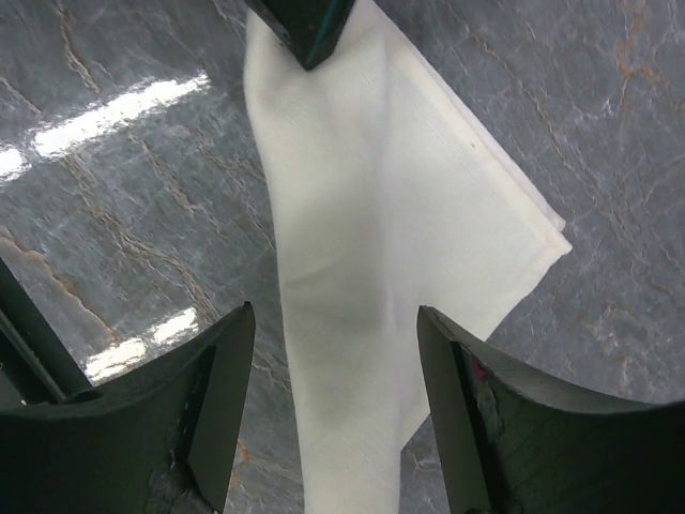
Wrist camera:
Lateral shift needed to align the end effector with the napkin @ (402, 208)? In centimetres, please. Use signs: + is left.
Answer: -3.2
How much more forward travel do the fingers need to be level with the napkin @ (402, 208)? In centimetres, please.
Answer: 6.6
